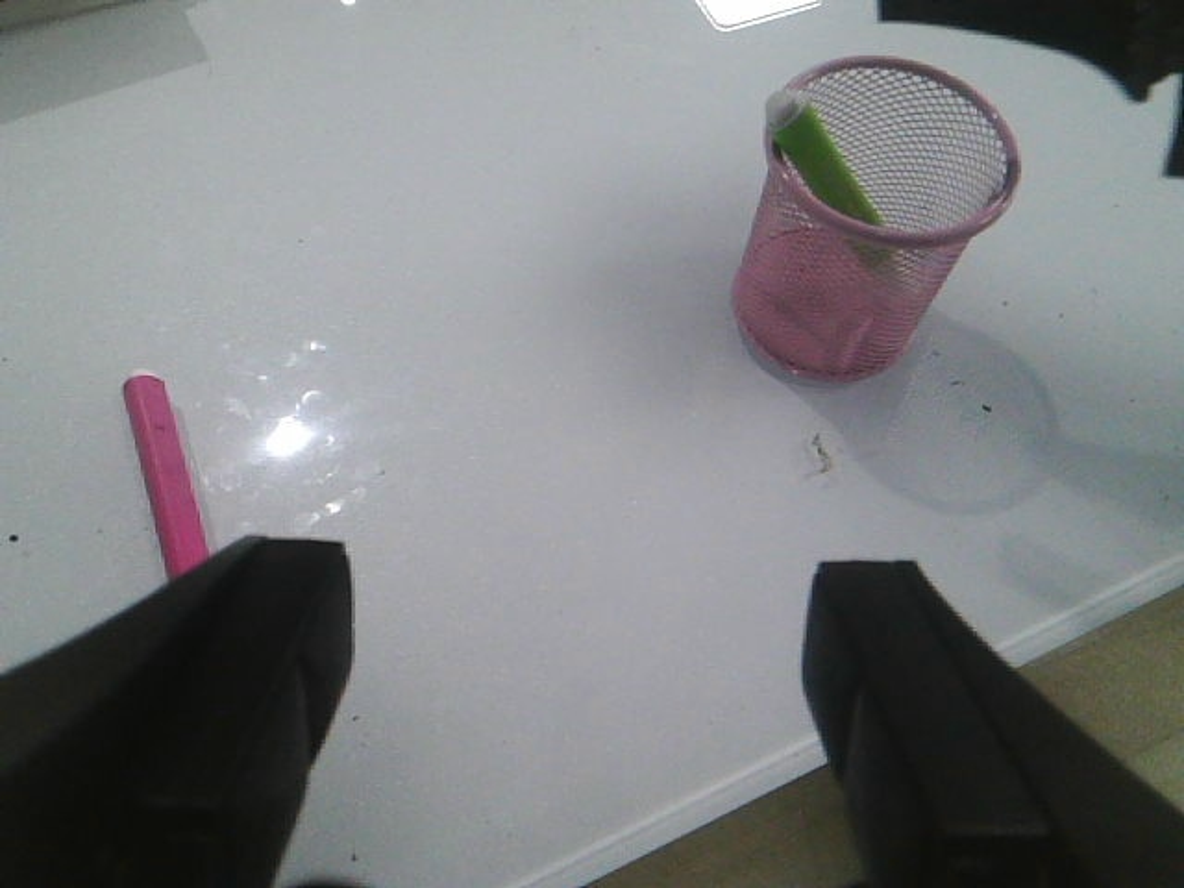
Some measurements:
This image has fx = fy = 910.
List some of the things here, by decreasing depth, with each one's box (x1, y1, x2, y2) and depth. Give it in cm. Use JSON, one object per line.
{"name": "pink marker", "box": [124, 372, 209, 579], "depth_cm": 35.0}
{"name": "pink mesh pen holder", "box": [733, 57, 1019, 381], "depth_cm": 33.8}
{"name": "green marker", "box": [766, 89, 882, 226], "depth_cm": 30.2}

